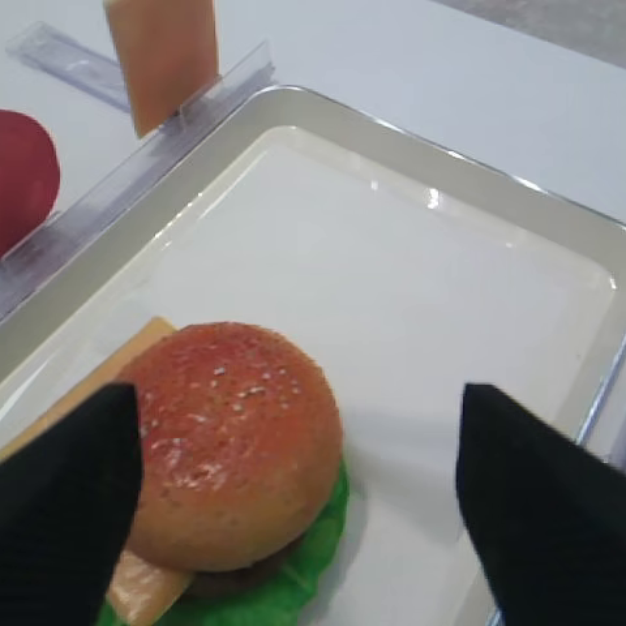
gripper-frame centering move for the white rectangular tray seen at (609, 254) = Right: 0.17 metres, down: 0.04 metres.
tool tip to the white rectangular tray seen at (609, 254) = 0.28 metres.
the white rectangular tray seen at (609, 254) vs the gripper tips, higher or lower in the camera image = Higher.
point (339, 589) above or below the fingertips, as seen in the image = Below.
